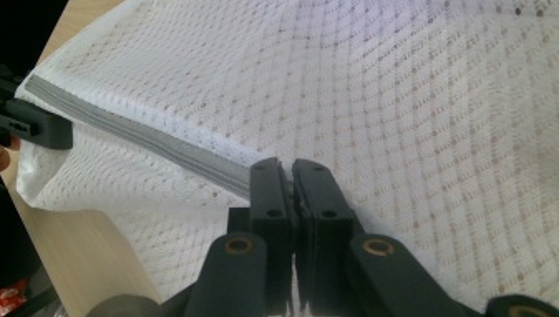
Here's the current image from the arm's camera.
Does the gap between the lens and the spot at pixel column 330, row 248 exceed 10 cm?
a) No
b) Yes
a) No
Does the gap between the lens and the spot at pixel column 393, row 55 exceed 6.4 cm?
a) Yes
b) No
a) Yes
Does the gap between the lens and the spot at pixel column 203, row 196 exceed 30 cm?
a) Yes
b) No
b) No
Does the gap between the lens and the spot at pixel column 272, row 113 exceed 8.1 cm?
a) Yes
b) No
a) Yes
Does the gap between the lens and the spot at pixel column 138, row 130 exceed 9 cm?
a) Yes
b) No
a) Yes
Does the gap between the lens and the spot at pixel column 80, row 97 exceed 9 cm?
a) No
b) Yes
b) Yes
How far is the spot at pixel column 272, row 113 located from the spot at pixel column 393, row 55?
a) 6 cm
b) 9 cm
a) 6 cm
